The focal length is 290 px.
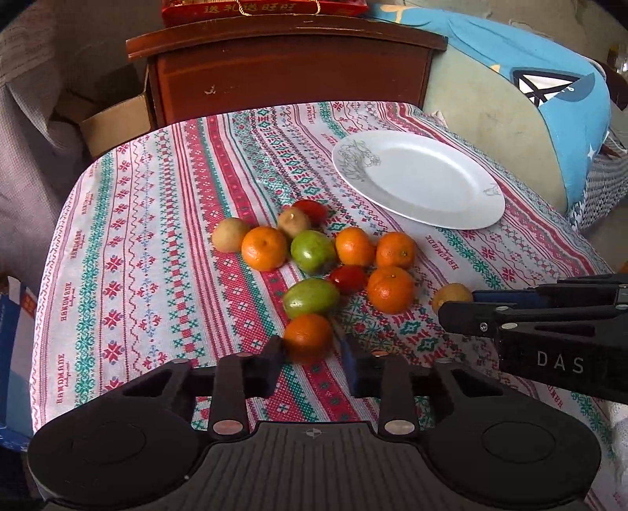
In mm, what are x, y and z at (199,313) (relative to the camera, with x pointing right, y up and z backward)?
(-78, -29, -184)

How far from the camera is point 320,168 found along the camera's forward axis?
30.5 centimetres

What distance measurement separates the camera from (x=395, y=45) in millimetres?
348

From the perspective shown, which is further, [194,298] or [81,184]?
[81,184]

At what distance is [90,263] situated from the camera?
0.201 meters

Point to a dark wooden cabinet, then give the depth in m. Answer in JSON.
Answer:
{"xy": [290, 74], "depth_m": 0.334}

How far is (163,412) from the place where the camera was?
61 mm

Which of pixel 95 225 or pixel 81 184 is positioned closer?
pixel 95 225

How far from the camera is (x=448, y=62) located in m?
0.381

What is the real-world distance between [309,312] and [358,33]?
38.5 cm

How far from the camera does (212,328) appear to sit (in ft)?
0.585

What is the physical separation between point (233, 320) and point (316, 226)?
109 millimetres

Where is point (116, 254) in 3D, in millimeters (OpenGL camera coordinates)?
(-172, 14, -210)

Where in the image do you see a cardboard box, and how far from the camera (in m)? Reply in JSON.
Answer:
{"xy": [114, 122], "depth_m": 0.351}

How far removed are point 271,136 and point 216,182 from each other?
0.360 ft

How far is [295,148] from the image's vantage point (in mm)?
327

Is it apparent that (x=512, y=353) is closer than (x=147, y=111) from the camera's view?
Yes

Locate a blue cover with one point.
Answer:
(550, 98)

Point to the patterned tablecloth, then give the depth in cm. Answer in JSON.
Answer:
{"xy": [156, 235], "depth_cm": 22.8}

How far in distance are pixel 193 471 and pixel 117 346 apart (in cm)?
16.0

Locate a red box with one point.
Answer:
(263, 8)

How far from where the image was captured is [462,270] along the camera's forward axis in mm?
219
